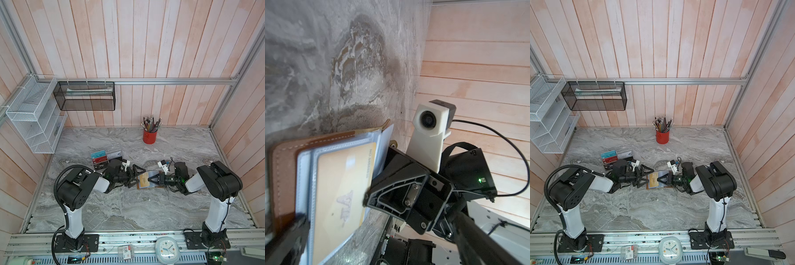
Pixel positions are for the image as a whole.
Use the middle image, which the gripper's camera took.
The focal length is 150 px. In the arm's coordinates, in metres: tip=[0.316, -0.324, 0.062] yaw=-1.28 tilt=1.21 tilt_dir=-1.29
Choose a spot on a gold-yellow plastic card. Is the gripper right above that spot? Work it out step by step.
Gold-yellow plastic card: pixel (341, 183)
Going straight down, the gripper lands at: (329, 205)
Error right in the image ≈ 0.012 m
Error up in the image ≈ 0.009 m
Image right, in the arm's axes = (cos(yaw), sin(yaw)) = (cos(-1.28), sin(-1.28)) = (0.287, -0.958)
Image up, in the arm's axes = (-sin(yaw), cos(yaw)) = (0.958, 0.287)
Move = error right × image right + error up × image up = 0.012 × (0.287, -0.958) + 0.009 × (0.958, 0.287) = (0.012, -0.009) m
Target = tip + move = (0.316, -0.324) + (0.012, -0.009) = (0.328, -0.333) m
Distance to move = √(0.012² + (-0.009)²) = 0.015 m
Lined up (within 0.02 m)? 0.015 < 0.02, so yes
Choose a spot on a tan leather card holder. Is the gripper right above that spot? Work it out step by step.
Tan leather card holder: pixel (284, 179)
Going straight down, the gripper lands at: (329, 205)
Error right in the image ≈ -0.019 m
Error up in the image ≈ 0.036 m
Image right, in the arm's axes = (cos(yaw), sin(yaw)) = (cos(-1.28), sin(-1.28)) = (0.287, -0.958)
Image up, in the arm's axes = (-sin(yaw), cos(yaw)) = (0.958, 0.287)
Move = error right × image right + error up × image up = -0.019 × (0.287, -0.958) + 0.036 × (0.958, 0.287) = (0.029, 0.029) m
Target = tip + move = (0.316, -0.324) + (0.029, 0.029) = (0.345, -0.295) m
Distance to move = √(0.029² + 0.029²) = 0.041 m
Lined up (within 0.02 m)? 0.041 ≥ 0.02, so no
